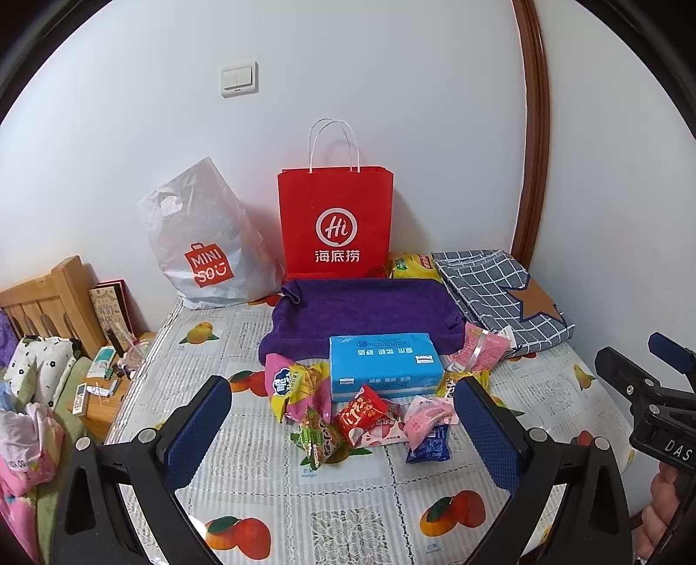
Given the grey plastic bag seen at x=205, y=243 and the blue tissue box seen at x=385, y=363, the farther one from the lens is the grey plastic bag.
The 3D distance between the blue packet seen at x=429, y=450 and the red packet seen at x=363, y=413 comes to ninety-three millimetres.
Relative to the camera, the table seen at x=357, y=513 sits at a depth of two hundred twenty-four millimetres.
In this image, the depth of the red paper bag seen at x=335, y=226 is roughly five hundred thirty-two millimetres.
The larger pink-and-yellow bag seen at x=296, y=384 has a depth from the camera of three hundred nineteen millimetres.
